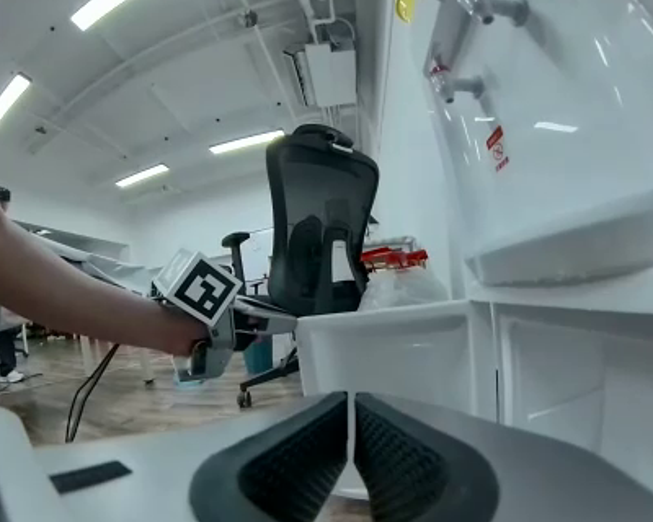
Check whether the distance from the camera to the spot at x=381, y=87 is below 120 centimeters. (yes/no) no
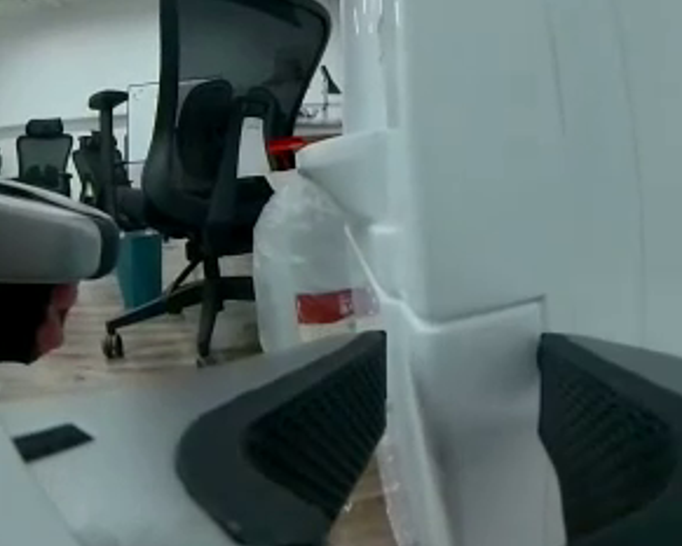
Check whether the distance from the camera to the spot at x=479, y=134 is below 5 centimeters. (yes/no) no
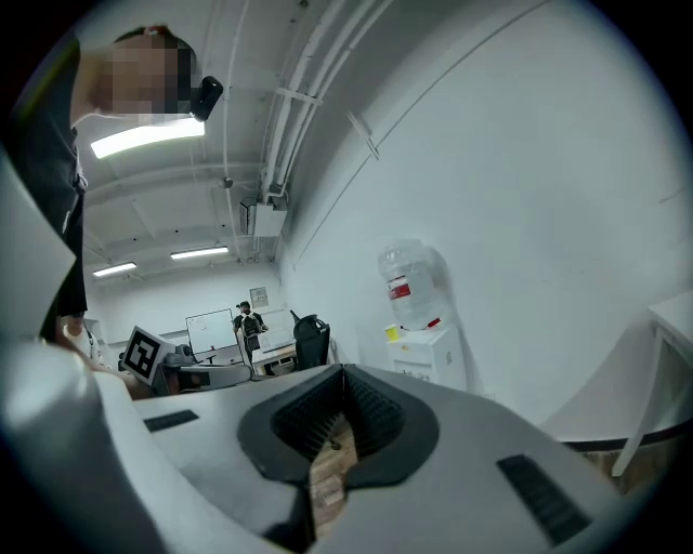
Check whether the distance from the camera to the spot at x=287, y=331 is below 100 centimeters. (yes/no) no
